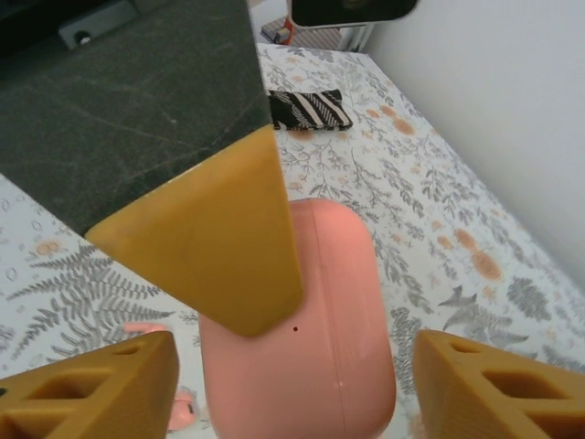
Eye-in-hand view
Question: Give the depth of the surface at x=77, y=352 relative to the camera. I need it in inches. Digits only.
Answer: 9.6

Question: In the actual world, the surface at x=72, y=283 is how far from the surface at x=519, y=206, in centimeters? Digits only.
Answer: 61.9

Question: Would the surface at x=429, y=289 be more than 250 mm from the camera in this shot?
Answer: yes

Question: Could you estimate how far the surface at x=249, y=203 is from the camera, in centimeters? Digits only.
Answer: 6.1

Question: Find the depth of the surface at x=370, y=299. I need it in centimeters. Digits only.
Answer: 8.3

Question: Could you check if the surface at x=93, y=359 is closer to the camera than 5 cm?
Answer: no

